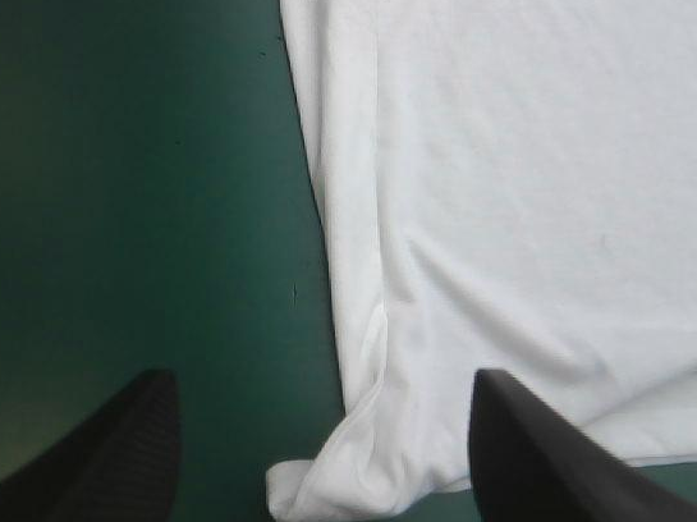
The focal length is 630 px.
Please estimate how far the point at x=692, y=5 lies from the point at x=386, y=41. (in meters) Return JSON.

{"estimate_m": 0.180}

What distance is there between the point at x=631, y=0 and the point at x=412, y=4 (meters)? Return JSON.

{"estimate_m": 0.127}

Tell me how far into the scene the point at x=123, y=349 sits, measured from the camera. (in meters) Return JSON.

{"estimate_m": 0.301}

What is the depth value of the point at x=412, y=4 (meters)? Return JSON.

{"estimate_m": 0.360}

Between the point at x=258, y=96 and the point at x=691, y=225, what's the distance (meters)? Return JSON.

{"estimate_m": 0.237}

